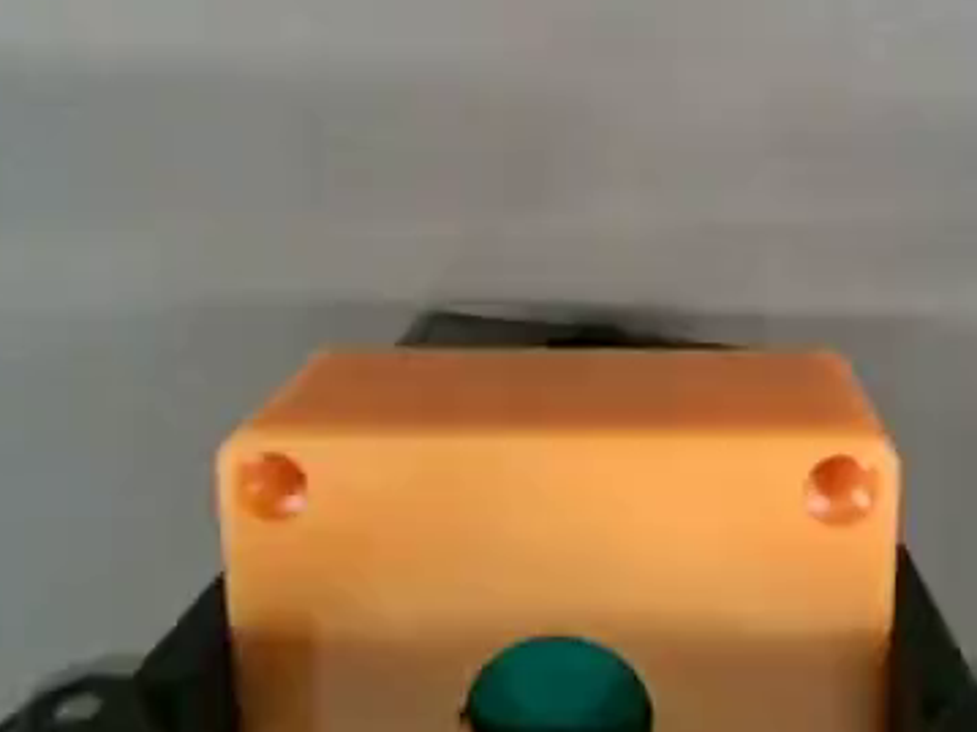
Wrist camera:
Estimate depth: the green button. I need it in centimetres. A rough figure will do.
12
